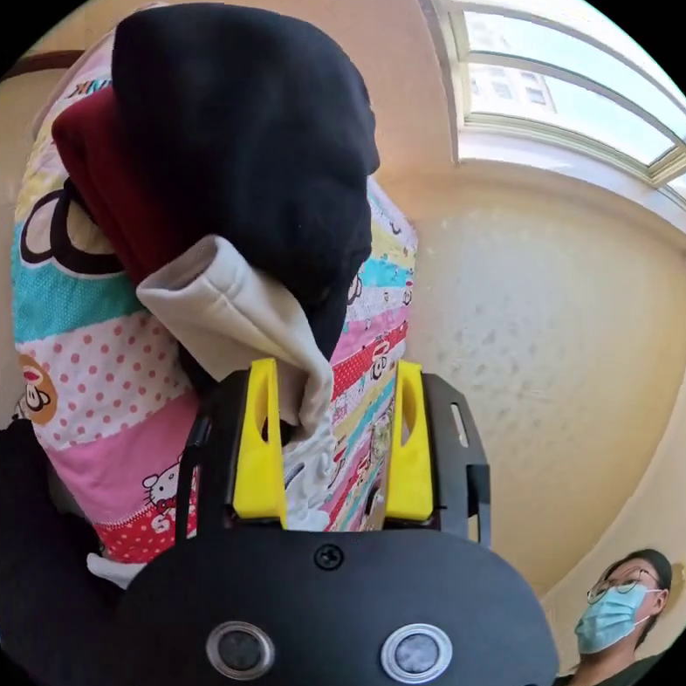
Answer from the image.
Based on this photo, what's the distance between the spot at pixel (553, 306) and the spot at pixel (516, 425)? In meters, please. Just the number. 0.916
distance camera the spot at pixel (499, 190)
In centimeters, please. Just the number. 136.5
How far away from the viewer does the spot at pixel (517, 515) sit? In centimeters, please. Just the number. 153.4
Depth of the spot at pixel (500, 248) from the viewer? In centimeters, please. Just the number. 145.9
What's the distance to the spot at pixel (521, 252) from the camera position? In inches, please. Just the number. 55.2
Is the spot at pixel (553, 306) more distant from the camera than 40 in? yes
